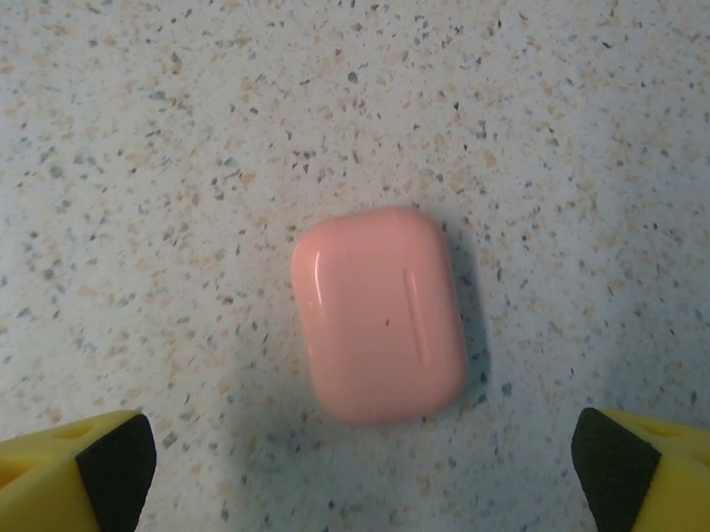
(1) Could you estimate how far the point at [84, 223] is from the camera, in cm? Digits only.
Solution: 12.3
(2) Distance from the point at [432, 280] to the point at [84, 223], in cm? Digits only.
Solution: 9.9
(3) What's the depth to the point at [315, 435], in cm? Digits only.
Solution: 13.3
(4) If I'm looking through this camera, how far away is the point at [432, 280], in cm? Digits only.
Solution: 11.6
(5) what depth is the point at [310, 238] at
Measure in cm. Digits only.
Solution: 11.8
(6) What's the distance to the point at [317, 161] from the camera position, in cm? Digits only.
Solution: 13.1
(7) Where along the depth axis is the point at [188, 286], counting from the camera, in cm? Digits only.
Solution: 12.7
